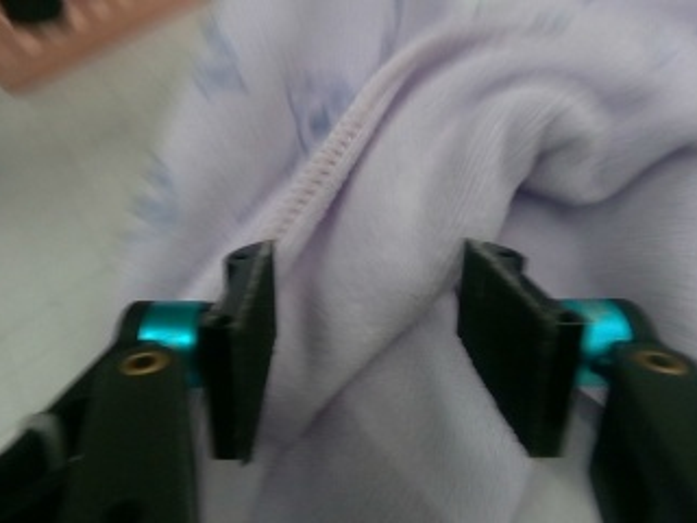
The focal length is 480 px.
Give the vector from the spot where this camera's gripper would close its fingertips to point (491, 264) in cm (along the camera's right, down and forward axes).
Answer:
(2.6, -0.6, -1.9)

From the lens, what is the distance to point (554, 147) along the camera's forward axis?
163 millimetres

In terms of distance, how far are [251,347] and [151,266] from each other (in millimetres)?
98

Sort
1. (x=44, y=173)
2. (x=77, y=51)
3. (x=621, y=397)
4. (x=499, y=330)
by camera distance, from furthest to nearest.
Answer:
1. (x=77, y=51)
2. (x=44, y=173)
3. (x=499, y=330)
4. (x=621, y=397)

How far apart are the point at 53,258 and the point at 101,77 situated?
0.418 ft

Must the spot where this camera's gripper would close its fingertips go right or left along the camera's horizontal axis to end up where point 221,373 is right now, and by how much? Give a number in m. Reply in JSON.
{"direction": "left", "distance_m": 0.022}

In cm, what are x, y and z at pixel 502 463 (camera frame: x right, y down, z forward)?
(3.5, 4.6, 10.9)

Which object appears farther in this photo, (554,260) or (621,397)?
(554,260)

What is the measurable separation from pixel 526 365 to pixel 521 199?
11.0 centimetres

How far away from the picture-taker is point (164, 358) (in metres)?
0.067

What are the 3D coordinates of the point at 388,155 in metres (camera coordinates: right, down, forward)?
(0.013, -0.035, 0.157)

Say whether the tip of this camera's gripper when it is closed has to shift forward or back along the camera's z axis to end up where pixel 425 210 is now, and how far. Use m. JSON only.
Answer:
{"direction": "forward", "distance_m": 0.026}

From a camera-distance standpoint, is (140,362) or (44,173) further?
(44,173)

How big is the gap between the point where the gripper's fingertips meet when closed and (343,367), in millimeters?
28

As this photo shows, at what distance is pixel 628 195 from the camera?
0.165 meters

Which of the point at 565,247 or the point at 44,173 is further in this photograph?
the point at 44,173

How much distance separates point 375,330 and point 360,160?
6.2 centimetres

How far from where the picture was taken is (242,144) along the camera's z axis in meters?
0.175

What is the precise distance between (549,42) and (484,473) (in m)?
0.149

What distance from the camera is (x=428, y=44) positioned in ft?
0.561

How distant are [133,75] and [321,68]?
0.440ft

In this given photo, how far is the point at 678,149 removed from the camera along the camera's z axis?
0.160 metres

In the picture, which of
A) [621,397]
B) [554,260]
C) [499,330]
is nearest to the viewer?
[621,397]

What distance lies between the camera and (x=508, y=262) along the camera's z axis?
0.307 ft

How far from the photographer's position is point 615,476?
68 mm

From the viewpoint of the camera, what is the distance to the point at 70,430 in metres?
0.062

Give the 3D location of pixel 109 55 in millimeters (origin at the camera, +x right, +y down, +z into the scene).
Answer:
(-143, -123, 274)
